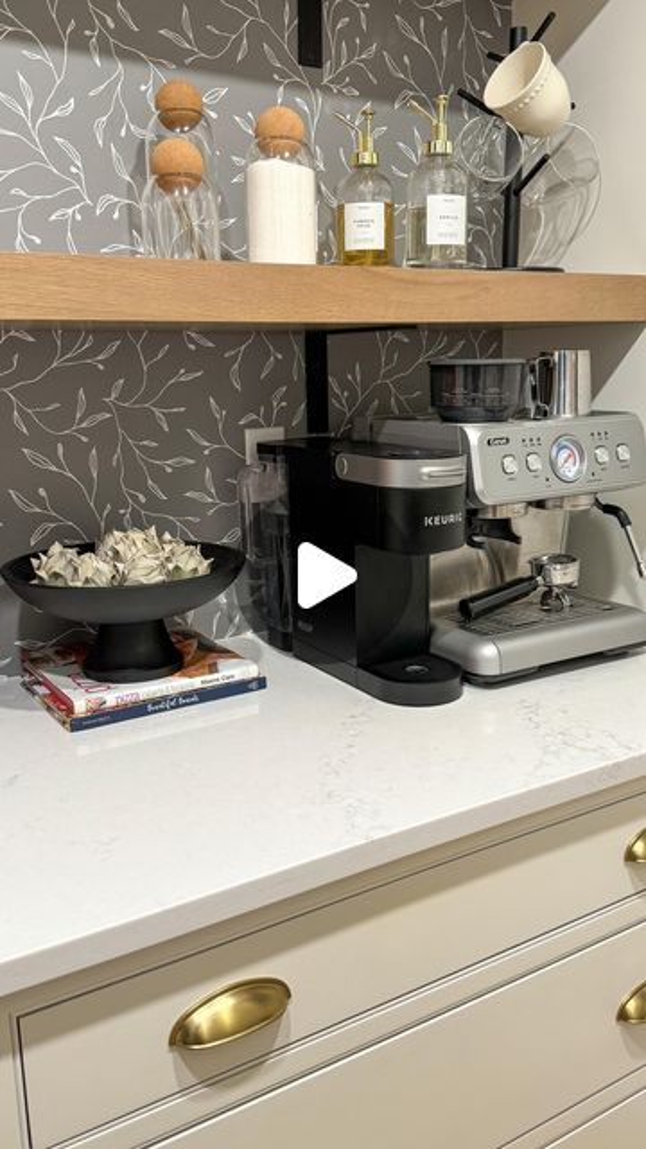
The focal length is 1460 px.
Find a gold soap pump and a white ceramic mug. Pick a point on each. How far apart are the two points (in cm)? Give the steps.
Gold soap pump: pixel (436, 198), depth ~ 180.3 cm
White ceramic mug: pixel (530, 92), depth ~ 175.5 cm
Offset across the image ~ 15.8 cm
Depth offset = 180.3 - 175.5 = 4.8 cm
Distance = sqrt(offset across the image**2 + depth offset**2) = sqrt(15.8**2 + 4.8**2) = 16.5 cm
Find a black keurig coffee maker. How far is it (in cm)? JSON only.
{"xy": [366, 548], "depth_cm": 178.1}
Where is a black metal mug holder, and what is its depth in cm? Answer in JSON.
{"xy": [519, 176], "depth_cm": 197.5}
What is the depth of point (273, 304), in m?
1.620
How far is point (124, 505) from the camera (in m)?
1.925
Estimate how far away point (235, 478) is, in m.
2.010
